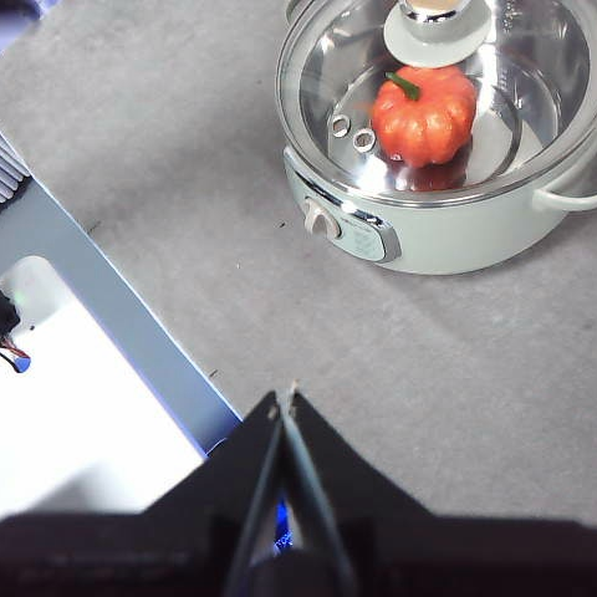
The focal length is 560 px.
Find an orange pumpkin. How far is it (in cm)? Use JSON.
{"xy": [424, 108], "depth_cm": 42.6}
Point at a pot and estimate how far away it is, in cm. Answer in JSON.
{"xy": [545, 69], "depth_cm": 44.6}
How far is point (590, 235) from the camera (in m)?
0.47
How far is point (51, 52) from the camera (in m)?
0.72
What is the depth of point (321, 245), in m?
0.53
